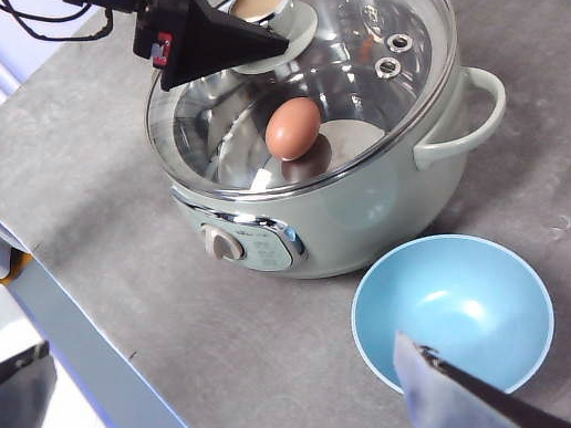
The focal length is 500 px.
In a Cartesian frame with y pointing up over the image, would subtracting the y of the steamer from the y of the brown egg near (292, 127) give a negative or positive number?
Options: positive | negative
positive
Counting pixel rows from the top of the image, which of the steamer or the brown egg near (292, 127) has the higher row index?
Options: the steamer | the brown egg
the steamer
